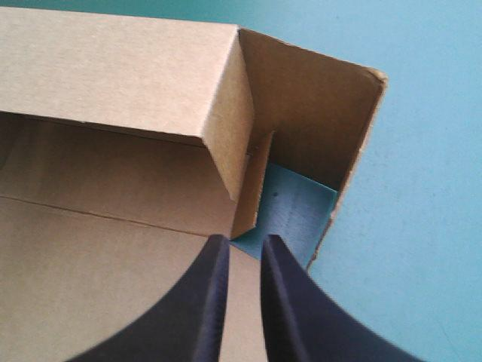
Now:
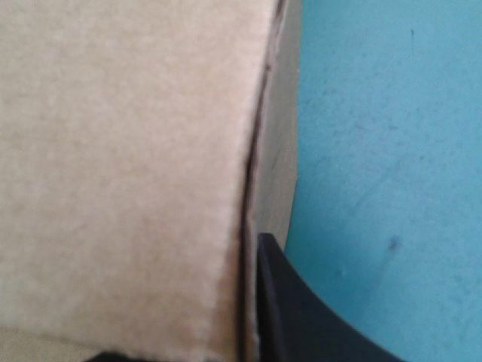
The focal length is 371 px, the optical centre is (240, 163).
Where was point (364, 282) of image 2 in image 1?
[294, 196]
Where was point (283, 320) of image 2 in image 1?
on the gripper
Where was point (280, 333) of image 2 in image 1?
on the gripper
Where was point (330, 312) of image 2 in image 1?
on the gripper
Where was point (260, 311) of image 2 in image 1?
on the gripper
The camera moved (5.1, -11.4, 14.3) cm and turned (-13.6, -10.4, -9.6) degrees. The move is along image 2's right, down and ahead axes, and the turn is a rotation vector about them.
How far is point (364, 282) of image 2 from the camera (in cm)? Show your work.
In image 1: (294, 196)
Lens distortion: small
With the camera's turn undone = (294, 196) rotated by (13.6, 10.4, 9.6) degrees = (367, 122)
Parallax in y = 122 − 282 = -160 px
Pixels from centre = 122 − 163 = -41 px
Depth = (focal length × move down − pixels from centre × move ahead) ÷ parallax = (371 × (-11.4) − (-41) × 14.3) ÷ (-160) = (-4229.4 − (-586.3)) ÷ (-160) = -3643.1 ÷ (-160) = 22.8 cm
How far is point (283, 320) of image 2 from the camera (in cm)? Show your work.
In image 1: it moves with the camera, so can't triangulate
Depth by eye ≈ 7.3 cm
